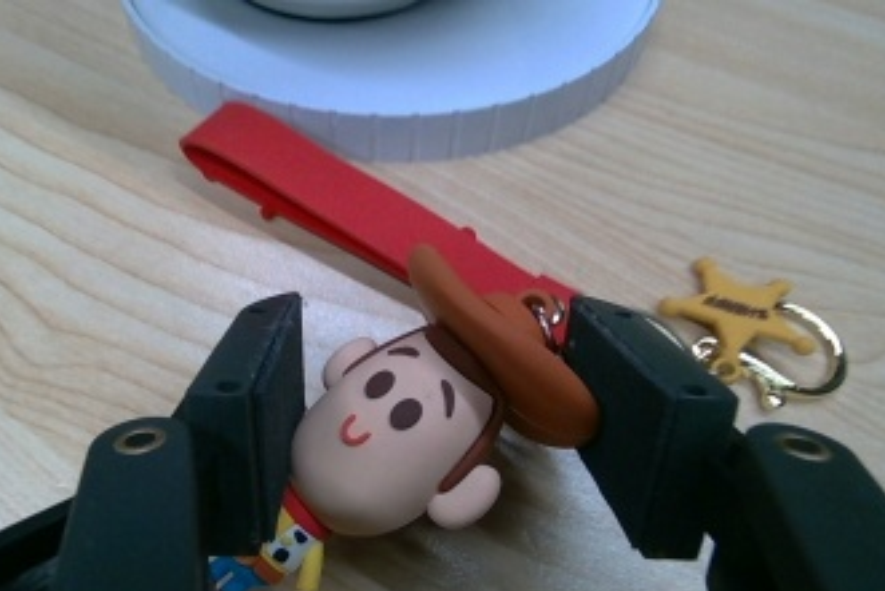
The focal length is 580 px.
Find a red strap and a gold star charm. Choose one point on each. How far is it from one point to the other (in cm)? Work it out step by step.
Red strap: at (247, 153), depth ≈ 13.6 cm
Gold star charm: at (731, 308), depth ≈ 12.4 cm
Gap across the image ≈ 11.3 cm
Depth gap = 13.6 - 12.4 = 1.2 cm
Distance = √(gap across the image² + depth gap²) = √(11.3² + 1.2²) = 11.4 cm
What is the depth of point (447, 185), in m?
0.148
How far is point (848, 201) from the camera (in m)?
0.148
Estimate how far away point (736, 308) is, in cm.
12.5
